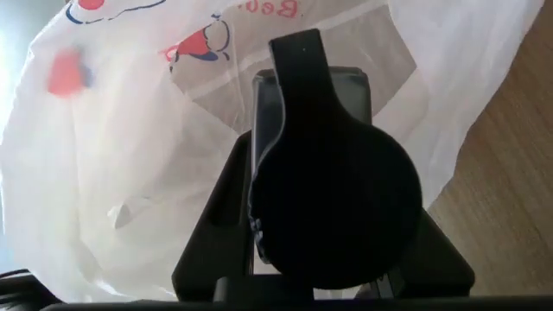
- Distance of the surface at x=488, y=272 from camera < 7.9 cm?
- No.
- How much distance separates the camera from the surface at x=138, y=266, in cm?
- 15 cm.
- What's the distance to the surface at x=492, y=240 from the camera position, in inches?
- 7 in.
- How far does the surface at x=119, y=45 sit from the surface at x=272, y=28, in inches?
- 5 in.
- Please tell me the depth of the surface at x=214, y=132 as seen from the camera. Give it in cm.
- 22 cm.
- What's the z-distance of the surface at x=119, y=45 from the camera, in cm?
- 14 cm.
